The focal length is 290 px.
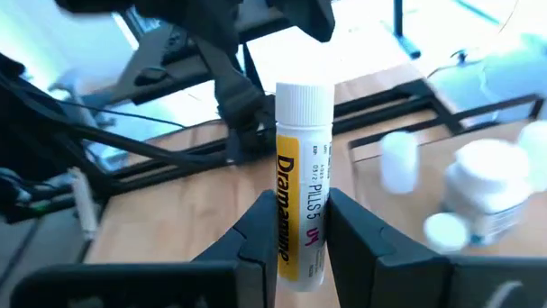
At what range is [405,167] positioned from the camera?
0.272 meters

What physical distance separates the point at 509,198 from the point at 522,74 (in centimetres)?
207.5

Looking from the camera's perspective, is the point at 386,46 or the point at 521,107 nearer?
the point at 521,107

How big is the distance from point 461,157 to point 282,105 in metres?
0.188

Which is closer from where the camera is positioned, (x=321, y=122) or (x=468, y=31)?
(x=321, y=122)

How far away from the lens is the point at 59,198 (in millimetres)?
716

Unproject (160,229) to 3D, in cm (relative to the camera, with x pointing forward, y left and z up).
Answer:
(56.1, 21.7, -14.5)

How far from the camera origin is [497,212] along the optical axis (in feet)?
0.684

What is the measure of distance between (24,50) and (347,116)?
9.543 ft

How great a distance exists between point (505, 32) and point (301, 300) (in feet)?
8.294

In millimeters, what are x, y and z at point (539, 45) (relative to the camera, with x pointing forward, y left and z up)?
(1849, -1709, 699)

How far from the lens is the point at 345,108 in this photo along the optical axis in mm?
637

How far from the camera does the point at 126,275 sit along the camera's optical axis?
0.115 feet

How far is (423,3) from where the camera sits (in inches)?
106.05

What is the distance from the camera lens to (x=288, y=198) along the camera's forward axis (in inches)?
3.71

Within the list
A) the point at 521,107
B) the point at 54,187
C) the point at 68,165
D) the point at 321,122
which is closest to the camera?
the point at 321,122

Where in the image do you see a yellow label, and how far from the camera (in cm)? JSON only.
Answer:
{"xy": [294, 213], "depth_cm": 9.5}

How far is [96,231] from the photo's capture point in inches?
23.84
